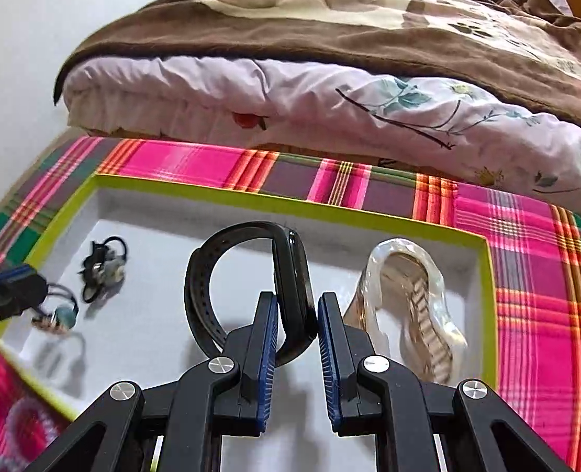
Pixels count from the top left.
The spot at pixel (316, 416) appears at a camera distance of 14 centimeters.
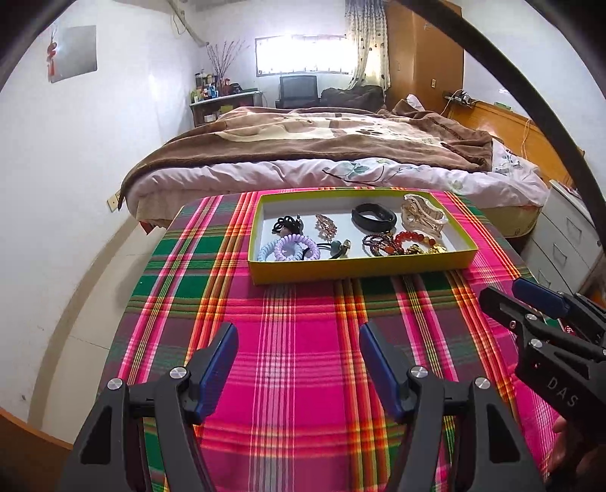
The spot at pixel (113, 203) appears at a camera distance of 109 centimeters.
